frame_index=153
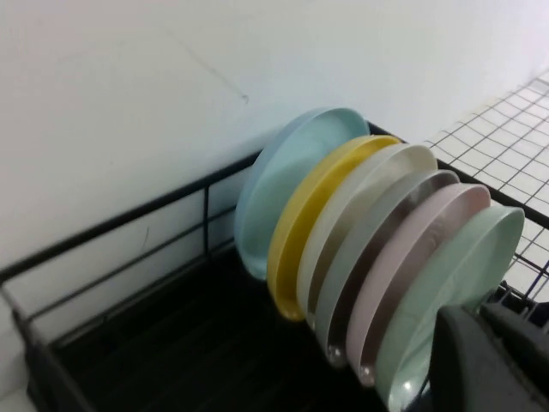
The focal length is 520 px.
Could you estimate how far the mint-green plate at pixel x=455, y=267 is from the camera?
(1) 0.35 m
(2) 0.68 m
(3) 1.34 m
1
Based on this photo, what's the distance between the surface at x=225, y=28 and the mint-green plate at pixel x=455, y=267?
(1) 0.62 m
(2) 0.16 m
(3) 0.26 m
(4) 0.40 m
3
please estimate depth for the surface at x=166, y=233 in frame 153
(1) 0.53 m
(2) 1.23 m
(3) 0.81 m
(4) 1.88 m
1
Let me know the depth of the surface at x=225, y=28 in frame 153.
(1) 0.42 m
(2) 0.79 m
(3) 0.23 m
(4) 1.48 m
1
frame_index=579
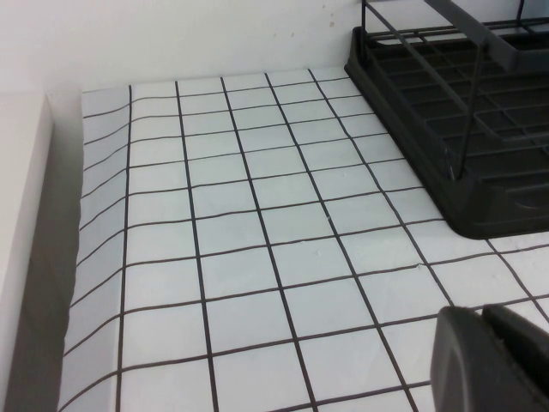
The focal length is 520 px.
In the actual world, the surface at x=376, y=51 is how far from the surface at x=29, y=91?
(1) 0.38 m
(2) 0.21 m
1
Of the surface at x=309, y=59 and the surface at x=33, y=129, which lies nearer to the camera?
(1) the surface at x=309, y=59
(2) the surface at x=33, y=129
2
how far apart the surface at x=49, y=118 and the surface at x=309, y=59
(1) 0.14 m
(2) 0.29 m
2
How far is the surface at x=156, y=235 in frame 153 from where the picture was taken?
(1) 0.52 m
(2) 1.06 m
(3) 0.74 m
1
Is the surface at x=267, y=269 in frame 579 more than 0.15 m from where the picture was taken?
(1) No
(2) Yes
2
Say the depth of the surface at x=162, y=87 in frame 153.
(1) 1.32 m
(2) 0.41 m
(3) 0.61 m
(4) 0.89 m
2
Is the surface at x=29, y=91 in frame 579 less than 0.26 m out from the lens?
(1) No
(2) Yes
1
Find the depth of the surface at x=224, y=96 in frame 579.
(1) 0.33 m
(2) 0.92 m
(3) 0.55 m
3
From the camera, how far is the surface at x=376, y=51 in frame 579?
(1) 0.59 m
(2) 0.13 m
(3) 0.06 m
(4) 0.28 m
1
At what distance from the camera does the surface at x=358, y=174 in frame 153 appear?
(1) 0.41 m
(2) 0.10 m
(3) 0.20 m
1
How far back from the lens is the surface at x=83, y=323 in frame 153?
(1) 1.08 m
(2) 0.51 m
2
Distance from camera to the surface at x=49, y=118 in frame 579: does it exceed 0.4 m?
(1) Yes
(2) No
1
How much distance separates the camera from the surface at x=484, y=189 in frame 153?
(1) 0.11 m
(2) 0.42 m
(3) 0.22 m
2
